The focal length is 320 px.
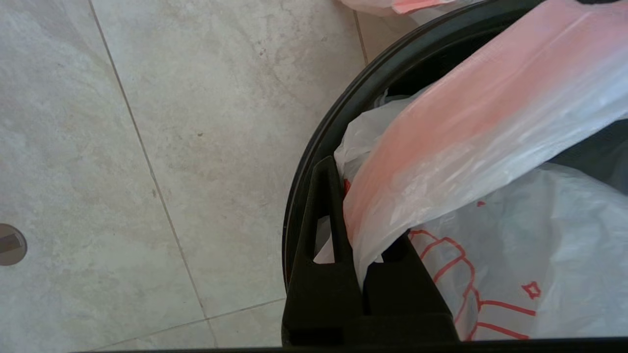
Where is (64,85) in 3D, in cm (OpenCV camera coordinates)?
(-30.6, -11.8, 39.3)

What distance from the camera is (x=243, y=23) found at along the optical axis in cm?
39.0

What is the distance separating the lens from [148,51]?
39.0 centimetres

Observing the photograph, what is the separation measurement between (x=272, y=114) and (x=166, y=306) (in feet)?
0.999

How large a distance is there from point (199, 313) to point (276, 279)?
121mm

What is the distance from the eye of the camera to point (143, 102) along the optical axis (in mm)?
399

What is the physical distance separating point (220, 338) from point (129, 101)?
1.125ft

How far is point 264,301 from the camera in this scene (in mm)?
450

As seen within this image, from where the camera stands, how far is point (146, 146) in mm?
409

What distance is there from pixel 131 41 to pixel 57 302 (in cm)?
36.9

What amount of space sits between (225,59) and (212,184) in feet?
0.517

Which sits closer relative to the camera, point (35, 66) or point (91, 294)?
point (35, 66)

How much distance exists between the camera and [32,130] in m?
0.401

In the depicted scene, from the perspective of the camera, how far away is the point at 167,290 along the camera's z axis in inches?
17.49

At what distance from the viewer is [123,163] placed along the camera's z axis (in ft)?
1.350

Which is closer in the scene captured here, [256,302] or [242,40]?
[242,40]

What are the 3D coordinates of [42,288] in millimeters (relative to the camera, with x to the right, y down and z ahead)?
(-374, 148, 441)

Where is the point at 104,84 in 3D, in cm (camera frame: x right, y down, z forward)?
(-25.8, -12.0, 39.4)

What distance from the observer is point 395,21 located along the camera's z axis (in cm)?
39.7

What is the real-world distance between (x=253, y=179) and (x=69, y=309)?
12.67 inches
